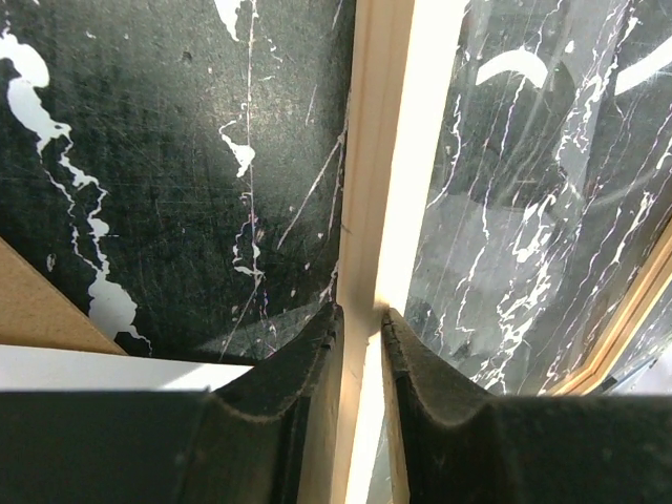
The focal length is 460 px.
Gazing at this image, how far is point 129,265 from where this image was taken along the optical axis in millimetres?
111

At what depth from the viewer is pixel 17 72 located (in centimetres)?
7.9

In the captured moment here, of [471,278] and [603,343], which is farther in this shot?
[603,343]

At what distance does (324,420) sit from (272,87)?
75mm

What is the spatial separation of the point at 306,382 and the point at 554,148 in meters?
0.157

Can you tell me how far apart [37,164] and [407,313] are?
145 millimetres

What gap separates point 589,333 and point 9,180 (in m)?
0.431

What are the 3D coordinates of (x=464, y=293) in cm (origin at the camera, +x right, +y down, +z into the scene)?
(6.2, 2.0, 21.4)

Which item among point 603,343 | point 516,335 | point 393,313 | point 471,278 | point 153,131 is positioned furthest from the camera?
point 603,343

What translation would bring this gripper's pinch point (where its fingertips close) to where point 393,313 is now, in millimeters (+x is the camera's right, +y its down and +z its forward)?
(9, -2, -20)

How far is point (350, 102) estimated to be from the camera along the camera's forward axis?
11.8 cm

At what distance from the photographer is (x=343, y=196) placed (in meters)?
0.135

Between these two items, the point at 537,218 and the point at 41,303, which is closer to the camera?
the point at 41,303

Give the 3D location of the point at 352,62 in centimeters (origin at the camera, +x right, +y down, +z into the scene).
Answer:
(0.4, -4.7, 11.3)

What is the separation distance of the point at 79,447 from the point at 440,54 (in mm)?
102

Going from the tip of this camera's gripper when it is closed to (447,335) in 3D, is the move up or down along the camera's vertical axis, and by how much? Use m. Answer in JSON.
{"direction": "down", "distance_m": 0.024}

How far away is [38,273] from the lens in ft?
0.315

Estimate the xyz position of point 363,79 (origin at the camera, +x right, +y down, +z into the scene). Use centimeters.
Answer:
(0.7, -4.3, 11.2)

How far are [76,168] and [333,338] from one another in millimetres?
67

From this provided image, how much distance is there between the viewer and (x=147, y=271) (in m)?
0.114

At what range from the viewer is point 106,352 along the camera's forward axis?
0.376 feet

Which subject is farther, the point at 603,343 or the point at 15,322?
the point at 603,343

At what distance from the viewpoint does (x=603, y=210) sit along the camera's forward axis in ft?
0.828

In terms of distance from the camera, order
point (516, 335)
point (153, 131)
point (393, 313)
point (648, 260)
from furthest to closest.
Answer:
1. point (648, 260)
2. point (516, 335)
3. point (393, 313)
4. point (153, 131)

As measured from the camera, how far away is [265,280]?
13.8cm

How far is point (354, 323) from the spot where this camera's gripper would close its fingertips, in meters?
0.007

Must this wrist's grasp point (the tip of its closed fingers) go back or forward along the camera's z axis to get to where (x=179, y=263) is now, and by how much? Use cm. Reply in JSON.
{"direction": "back", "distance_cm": 3.1}
